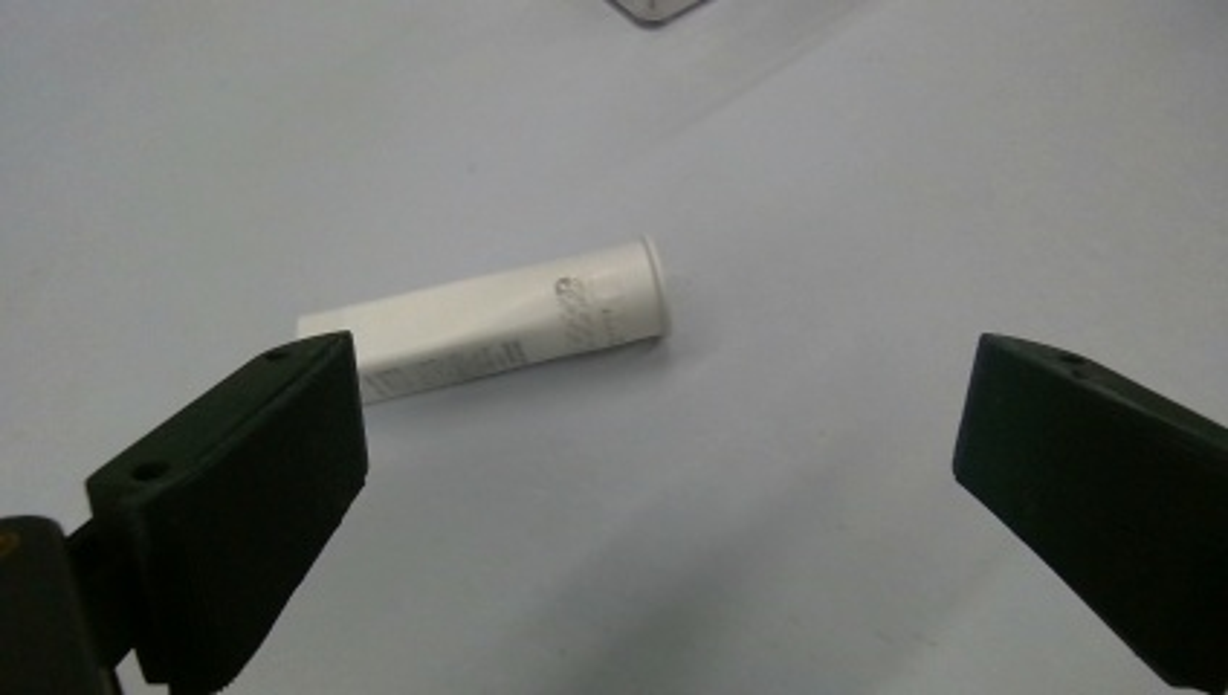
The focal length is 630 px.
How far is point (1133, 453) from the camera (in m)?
0.07
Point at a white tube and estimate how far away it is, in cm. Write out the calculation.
Location: (450, 334)
Opposite edges: (475, 280), (495, 370)
Apparent span = √((495 - 475)² + (370 - 280)²) = 92 px
Real span ≈ 2.3 cm
Distance = focal length × real span / apparent span = 630 × 2.3 / 92 = 15.8 cm
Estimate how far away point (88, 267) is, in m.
0.19
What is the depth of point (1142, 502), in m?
0.07
